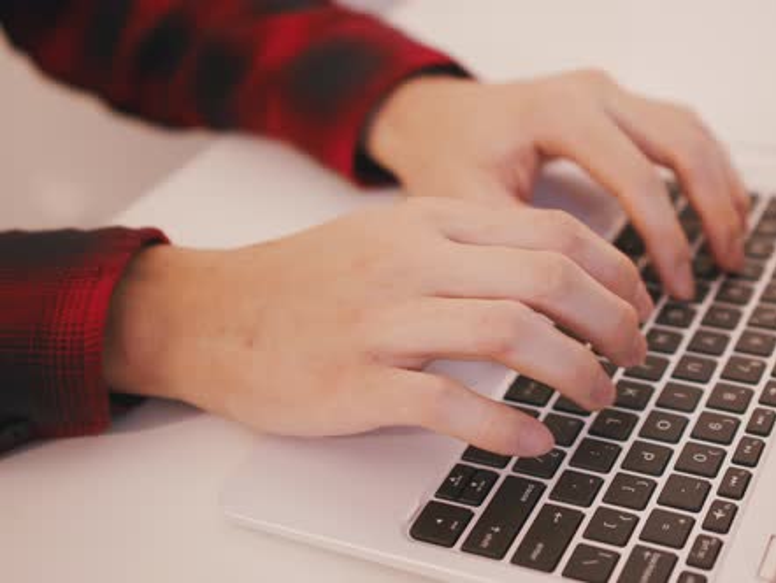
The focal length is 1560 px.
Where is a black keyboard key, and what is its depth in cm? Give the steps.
Pixel: (502, 517)
Endpoints: (476, 554), (531, 480)
Apparent size = sqrt((531 - 476)**2 + (554 - 480)**2) = 92 px
Real size ~ 3.2 cm
Distance from the camera = focal length * real size / apparent size = 1560 * 3.2 / 92 = 54.3 cm
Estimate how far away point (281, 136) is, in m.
0.789
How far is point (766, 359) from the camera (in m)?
0.609
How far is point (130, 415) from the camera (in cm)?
62.6
